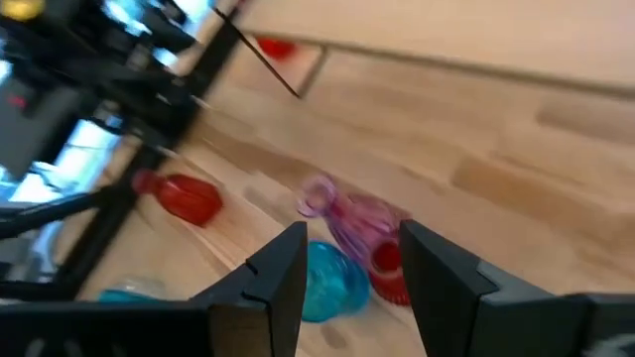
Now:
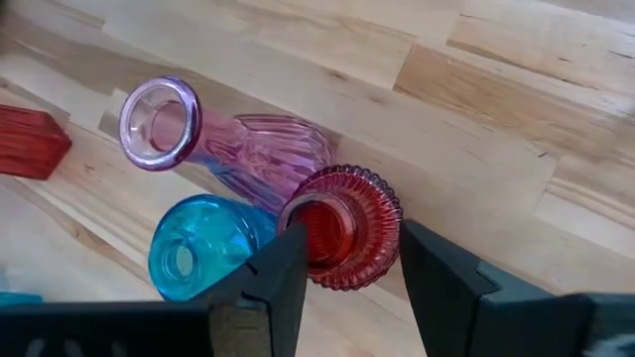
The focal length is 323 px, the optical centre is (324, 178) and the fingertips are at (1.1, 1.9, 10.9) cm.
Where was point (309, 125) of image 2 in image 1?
[388, 204]
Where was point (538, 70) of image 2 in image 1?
[558, 176]
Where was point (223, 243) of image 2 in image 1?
[326, 276]
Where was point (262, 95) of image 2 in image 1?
[357, 182]
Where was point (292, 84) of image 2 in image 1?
[378, 176]
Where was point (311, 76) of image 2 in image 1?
[392, 172]
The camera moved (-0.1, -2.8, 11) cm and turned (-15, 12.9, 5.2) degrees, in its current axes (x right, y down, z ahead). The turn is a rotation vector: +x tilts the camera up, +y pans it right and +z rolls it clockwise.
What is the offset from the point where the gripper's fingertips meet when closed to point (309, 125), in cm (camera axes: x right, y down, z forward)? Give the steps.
Match in image 1: (388, 204)
Lens distortion: small
Corrected for the turn = (388, 204) rotated by (15, -12.9, -5.2) degrees = (313, 116)
Shift in y = 116 - 125 = -9 px, too small to triangulate
Estimated depth ≈ 24.3 cm
Right of the camera = (x - centre x) · depth / focal length = (309 - 324) · 24.3 / 323 = -1.1 cm
Down from the camera = (y - centre y) · depth / focal length = (125 - 178) · 24.3 / 323 = -4.0 cm
Offset = (right, down, depth) - fingertips = (-1.1, -4.0, 24.3) - (1.1, 1.9, 10.9) = (-2.2, -5.9, 13.4) cm
If I closed now, would that point be between the fingertips? no
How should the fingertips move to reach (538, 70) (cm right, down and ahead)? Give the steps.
Match in image 1: (558, 176)
Lens distortion: small
Corrected for the turn = (558, 176) rotated by (15, -12.9, -5.2) degrees = (463, 78)
Shift in x = 463 - 538 = -75 px
Pixels from centre = 463 - 324 = 139 px
Depth = (focal length · move right - pixels from centre · move ahead) / shift = (323 · (-0.1) - 139 · 11) / (-75) = (-32.3 - 1529) / (-75) = -1561.3 / (-75) = 20.8 cm
Right of the camera ≈ 14.0 cm
Down from the camera ≈ -7.1 cm
Offset = (right, down, depth) - fingertips = (14.0, -7.1, 20.8) - (1.1, 1.9, 10.9) = (12.9, -9.0, 9.9) cm
If I closed now, would that point be between the fingertips? no
